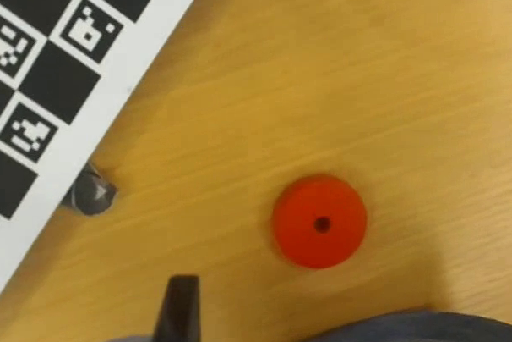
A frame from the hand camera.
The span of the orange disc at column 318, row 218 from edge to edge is 0.036 m.
